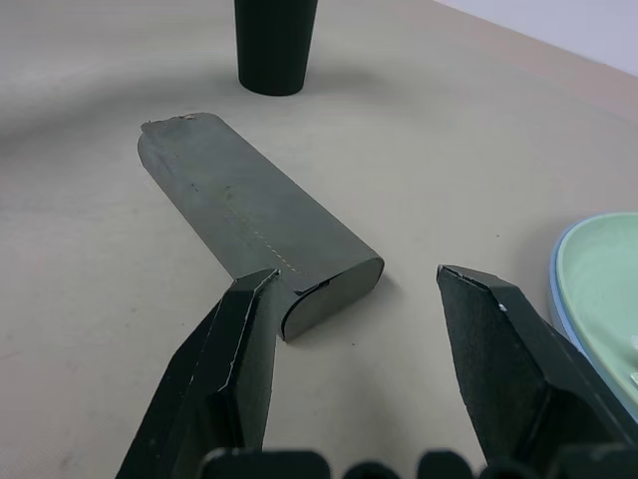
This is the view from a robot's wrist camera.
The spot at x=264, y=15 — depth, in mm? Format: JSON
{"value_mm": 295}
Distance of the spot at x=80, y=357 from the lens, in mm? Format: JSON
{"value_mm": 155}
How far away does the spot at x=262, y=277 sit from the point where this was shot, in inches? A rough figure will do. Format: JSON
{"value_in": 4}
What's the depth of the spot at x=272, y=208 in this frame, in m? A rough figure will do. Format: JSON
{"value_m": 0.19}
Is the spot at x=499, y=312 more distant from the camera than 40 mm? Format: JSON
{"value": true}
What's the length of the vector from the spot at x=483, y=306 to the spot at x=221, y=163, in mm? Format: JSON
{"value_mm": 165}
